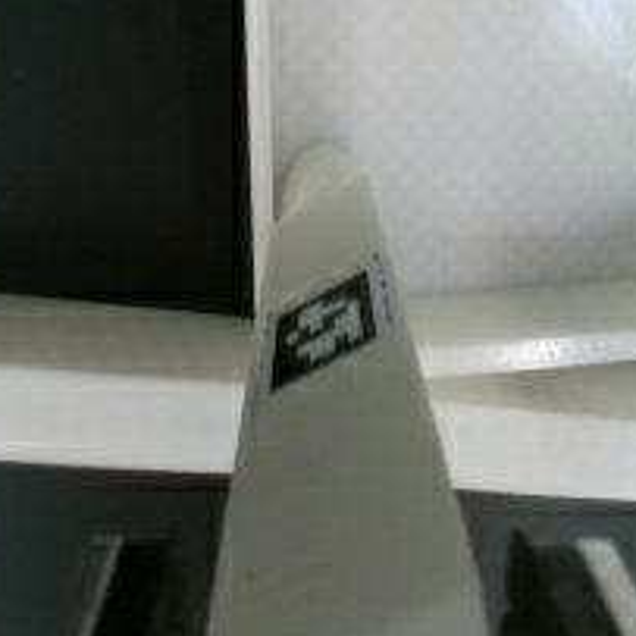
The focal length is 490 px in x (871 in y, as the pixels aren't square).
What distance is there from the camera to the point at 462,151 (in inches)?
7.18

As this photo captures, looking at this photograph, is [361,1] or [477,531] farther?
[477,531]

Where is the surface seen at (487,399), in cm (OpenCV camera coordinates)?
(6.1, 1.6, 17.9)

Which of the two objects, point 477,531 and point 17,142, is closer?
point 17,142

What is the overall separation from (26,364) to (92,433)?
2.3 centimetres

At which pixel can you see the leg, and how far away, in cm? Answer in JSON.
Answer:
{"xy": [339, 405], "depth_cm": 8.6}

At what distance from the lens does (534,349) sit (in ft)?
0.605

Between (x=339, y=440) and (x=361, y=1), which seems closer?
(x=339, y=440)

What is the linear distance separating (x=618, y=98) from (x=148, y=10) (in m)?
0.168

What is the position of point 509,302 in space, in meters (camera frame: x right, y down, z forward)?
(0.076, -0.004, 0.198)

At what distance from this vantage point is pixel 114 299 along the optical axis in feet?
0.602

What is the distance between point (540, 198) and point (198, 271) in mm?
130

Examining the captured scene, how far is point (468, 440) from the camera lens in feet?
0.592

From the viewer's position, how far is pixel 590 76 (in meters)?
0.181

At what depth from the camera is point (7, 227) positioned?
6.83 inches

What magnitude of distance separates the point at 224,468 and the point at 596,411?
13.7 cm

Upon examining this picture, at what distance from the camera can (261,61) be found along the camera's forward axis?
0.143 metres

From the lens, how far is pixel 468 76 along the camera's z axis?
176 mm
